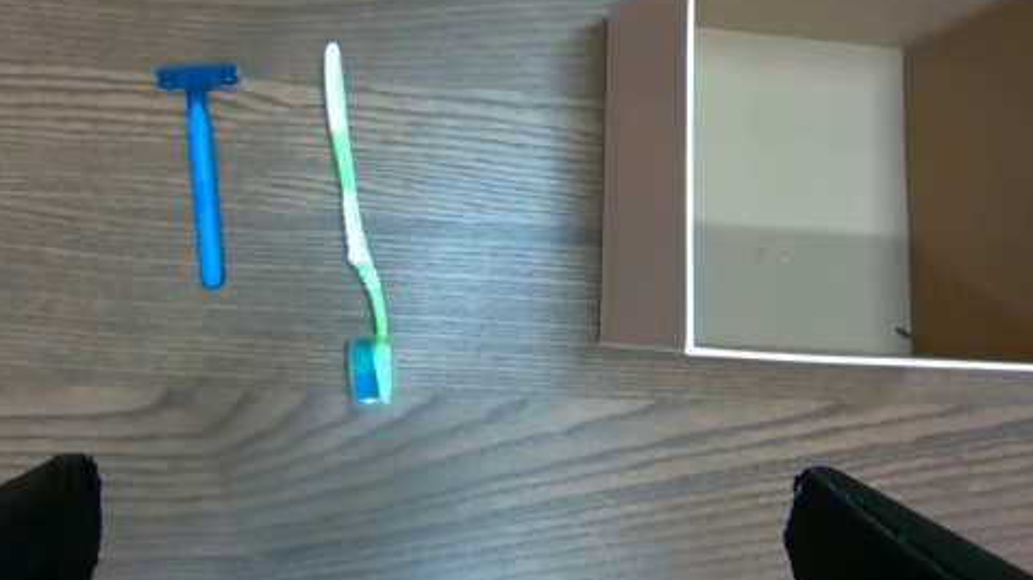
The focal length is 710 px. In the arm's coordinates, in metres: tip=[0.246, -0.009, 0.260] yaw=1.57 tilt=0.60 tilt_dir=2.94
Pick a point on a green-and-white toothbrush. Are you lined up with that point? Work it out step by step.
Green-and-white toothbrush: pixel (370, 348)
Going straight down, the gripper lands at: (377, 374)
Gap right in the image ≈ -0.003 m
Gap up in the image ≈ 0.012 m
Image right, in the arm's axes = (cos(yaw), sin(yaw)) = (cos(1.57), sin(1.57)) = (0.001, 1.000)
Image up, in the arm's axes = (-sin(yaw), cos(yaw)) = (-1.000, 0.001)
Move = gap right · image right + gap up · image up = -0.003 · (0.001, 1.000) + 0.012 · (-1.000, 0.001) = (-0.012, -0.003) m
Target = tip + move = (0.246, -0.009) + (-0.012, -0.003) = (0.234, -0.012) m
Distance to move = √((-0.012)² + (-0.003)²) = 0.012 m
Lined up (within 0.02 m)? 0.012 < 0.02, so yes
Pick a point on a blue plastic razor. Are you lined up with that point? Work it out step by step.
Blue plastic razor: pixel (196, 79)
Going straight down, the gripper lands at: (377, 374)
Gap right in the image ≈ -0.094 m
Gap up in the image ≈ 0.148 m
Image right, in the arm's axes = (cos(yaw), sin(yaw)) = (cos(1.57), sin(1.57)) = (0.001, 1.000)
Image up, in the arm's axes = (-sin(yaw), cos(yaw)) = (-1.000, 0.001)
Move = gap right · image right + gap up · image up = -0.094 · (0.001, 1.000) + 0.148 · (-1.000, 0.001) = (-0.148, -0.094) m
Target = tip + move = (0.246, -0.009) + (-0.148, -0.094) = (0.098, -0.103) m
Distance to move = √((-0.148)² + (-0.094)²) = 0.175 m
Lined up (within 0.02 m)? 0.175 ≥ 0.02, so no
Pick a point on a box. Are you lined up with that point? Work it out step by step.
Box: pixel (849, 227)
Going straight down, the gripper lands at: (377, 374)
Gap right in the image ≈ 0.269 m
Gap up in the image ≈ 0.081 m
Image right, in the arm's axes = (cos(yaw), sin(yaw)) = (cos(1.57), sin(1.57)) = (0.001, 1.000)
Image up, in the arm's axes = (-sin(yaw), cos(yaw)) = (-1.000, 0.001)
Move = gap right · image right + gap up · image up = 0.269 · (0.001, 1.000) + 0.081 · (-1.000, 0.001) = (-0.081, 0.269) m
Target = tip + move = (0.246, -0.009) + (-0.081, 0.269) = (0.165, 0.260) m
Distance to move = √((-0.081)² + 0.269²) = 0.281 m
Lined up (within 0.02 m)? 0.281 ≥ 0.02, so no
